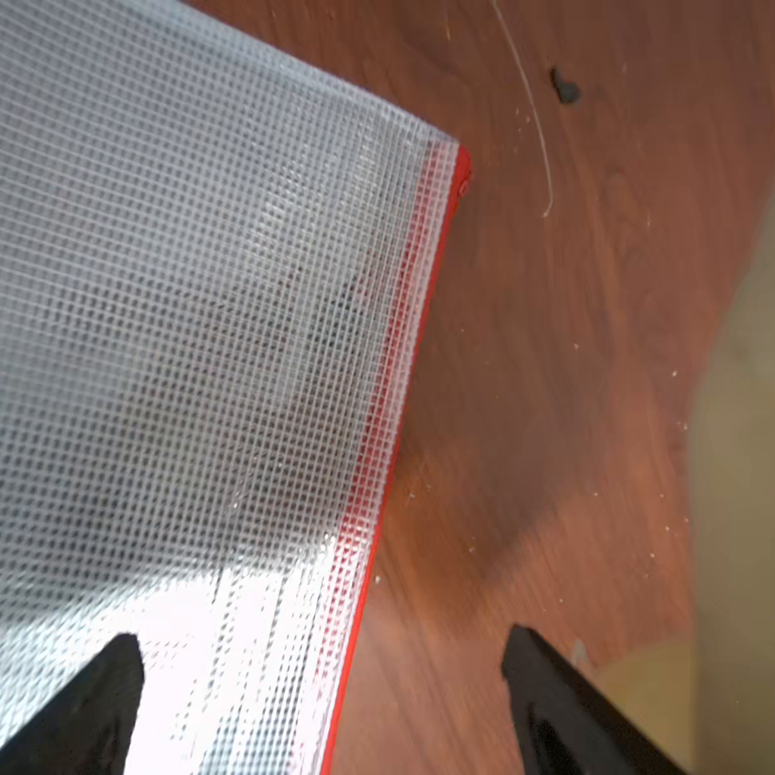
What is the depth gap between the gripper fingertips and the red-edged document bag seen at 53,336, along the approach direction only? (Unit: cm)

5.7 cm

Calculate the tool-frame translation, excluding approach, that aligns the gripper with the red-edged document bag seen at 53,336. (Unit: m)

left: 0.081 m / up: 0.045 m

